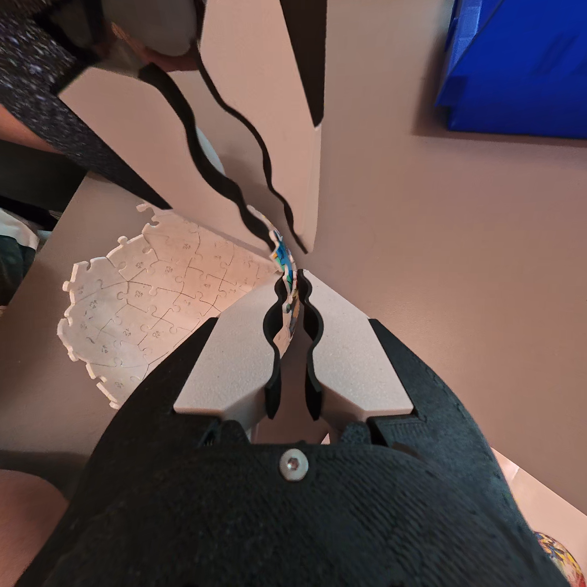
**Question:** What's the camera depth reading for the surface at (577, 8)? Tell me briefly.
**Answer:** Approximately 0.13 m.

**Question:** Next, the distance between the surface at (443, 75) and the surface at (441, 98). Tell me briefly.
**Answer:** Roughly 0.03 m in a straight line.

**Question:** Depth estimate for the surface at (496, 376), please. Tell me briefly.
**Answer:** 0.17 m, roughly.

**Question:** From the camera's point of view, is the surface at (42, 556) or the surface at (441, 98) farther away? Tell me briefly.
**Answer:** Looks like the surface at (441, 98).

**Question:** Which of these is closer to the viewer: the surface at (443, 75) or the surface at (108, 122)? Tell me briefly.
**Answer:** The surface at (108, 122) is closest.

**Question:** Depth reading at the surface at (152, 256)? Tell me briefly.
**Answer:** It's about 0.18 m away.

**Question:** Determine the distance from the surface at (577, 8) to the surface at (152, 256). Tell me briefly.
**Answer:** Just about 0.29 m.

